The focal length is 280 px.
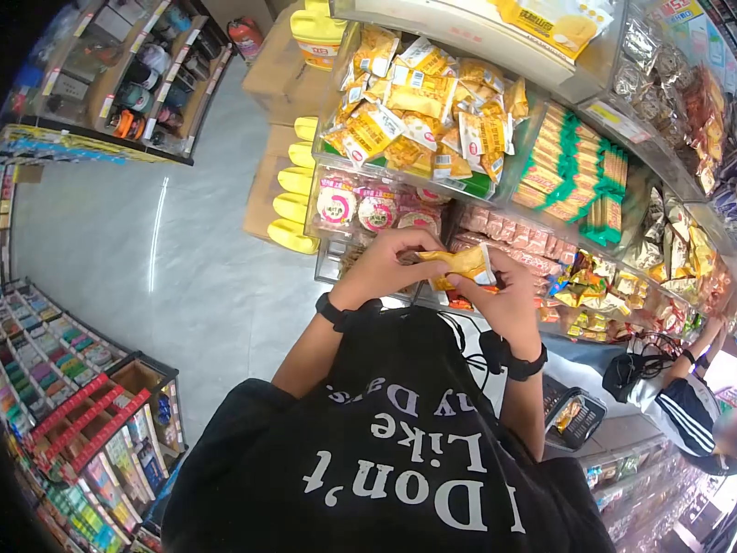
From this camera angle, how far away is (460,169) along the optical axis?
397 mm

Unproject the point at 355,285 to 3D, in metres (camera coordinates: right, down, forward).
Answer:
(-0.016, 0.012, 0.365)

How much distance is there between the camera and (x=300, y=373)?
1.169ft

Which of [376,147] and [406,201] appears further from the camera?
[406,201]

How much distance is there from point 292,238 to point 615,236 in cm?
77.9

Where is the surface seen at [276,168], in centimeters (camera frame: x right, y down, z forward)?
(-32.7, -37.4, 90.6)

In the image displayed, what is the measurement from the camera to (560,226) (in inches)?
19.90

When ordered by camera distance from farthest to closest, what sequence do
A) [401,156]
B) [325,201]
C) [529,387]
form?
[325,201]
[401,156]
[529,387]

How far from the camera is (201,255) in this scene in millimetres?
1414

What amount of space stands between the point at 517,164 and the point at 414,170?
16.4 centimetres

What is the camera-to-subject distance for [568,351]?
3.443ft

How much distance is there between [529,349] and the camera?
306 millimetres

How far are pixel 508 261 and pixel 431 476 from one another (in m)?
0.250

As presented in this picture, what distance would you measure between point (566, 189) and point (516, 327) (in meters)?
0.302

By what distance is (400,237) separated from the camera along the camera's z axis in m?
0.345

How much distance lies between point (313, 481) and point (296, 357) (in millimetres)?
193

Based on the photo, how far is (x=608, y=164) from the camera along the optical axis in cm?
38.4

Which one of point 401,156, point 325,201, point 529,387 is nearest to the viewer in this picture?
point 529,387

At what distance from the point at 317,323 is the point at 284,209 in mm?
478

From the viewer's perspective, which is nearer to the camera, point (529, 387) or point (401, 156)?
point (529, 387)

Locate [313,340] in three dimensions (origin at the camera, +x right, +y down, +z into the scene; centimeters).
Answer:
(-7.3, 8.4, 36.5)

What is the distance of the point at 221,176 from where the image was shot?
122.5 centimetres
